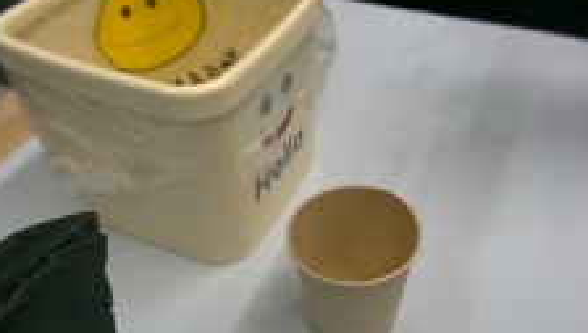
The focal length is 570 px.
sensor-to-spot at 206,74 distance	47.1 centimeters.
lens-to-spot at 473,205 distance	42.3 centimeters.
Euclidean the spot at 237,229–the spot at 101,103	11.5 centimeters.
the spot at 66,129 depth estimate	34.8 centimeters.
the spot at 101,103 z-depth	31.9 centimeters.
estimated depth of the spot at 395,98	52.9 centimeters.
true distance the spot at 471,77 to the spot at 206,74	25.4 centimeters.
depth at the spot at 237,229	37.3 centimeters.
